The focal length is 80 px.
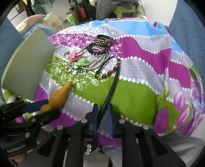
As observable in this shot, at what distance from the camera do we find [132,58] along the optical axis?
5.46 inches

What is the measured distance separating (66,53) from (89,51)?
68 mm

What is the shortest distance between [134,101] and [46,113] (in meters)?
0.132

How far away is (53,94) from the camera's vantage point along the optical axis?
0.396ft

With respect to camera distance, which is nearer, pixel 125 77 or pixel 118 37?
pixel 125 77

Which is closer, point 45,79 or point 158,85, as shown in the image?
point 158,85

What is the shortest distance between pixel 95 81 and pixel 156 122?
131 millimetres

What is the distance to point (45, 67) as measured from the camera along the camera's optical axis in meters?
0.174

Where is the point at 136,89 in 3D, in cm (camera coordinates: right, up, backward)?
(5.5, -0.7, -11.9)

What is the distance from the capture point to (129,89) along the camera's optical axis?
0.124 meters

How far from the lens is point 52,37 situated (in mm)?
217

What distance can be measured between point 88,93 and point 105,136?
0.077m

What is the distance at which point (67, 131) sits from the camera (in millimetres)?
62

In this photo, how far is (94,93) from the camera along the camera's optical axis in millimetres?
135

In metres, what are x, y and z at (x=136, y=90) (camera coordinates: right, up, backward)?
(0.055, -0.007, -0.118)

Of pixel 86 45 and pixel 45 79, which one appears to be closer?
pixel 45 79

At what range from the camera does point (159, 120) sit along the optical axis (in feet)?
0.305
